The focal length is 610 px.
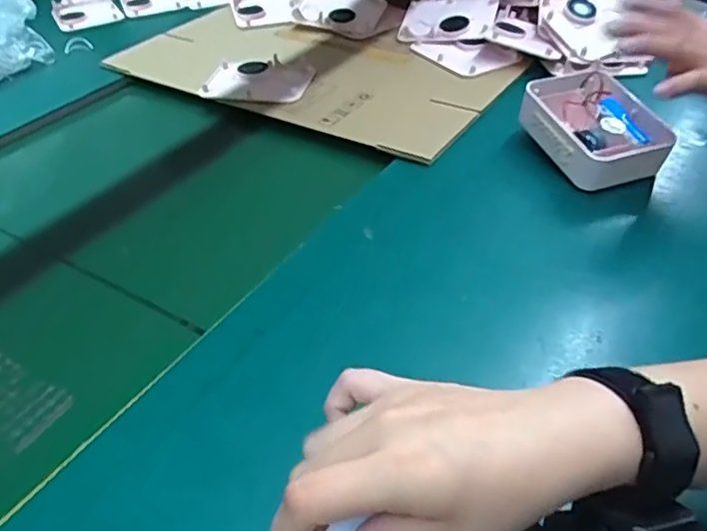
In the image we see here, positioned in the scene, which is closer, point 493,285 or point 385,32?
point 493,285

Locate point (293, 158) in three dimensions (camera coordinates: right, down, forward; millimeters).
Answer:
(-63, -112, 641)

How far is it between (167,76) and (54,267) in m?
0.338

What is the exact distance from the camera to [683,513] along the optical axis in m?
0.248

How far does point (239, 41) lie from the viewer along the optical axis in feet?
2.781

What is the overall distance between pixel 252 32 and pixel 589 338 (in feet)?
2.130

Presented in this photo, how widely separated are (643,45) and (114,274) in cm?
47.4

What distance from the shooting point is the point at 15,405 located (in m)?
0.418

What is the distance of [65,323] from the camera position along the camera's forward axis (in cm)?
48.2

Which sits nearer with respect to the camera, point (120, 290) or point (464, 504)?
point (464, 504)

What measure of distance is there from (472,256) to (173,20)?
0.674m

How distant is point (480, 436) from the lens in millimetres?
232

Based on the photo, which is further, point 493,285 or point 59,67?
point 59,67

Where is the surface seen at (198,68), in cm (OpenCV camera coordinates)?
(-19.7, -25.1, 77.9)

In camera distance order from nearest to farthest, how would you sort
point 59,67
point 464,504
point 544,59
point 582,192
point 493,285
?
point 464,504 < point 493,285 < point 582,192 < point 544,59 < point 59,67

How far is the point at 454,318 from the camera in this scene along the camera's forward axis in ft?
1.467

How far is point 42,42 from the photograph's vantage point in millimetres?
820

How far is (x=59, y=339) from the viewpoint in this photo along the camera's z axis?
18.48 inches

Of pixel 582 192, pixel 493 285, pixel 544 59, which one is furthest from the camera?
pixel 544 59

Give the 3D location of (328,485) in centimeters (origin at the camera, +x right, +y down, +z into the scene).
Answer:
(-0.9, 8.0, 22.1)

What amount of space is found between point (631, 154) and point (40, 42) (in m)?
0.747

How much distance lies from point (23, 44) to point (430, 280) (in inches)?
26.36

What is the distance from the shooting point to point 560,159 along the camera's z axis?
57.9 cm
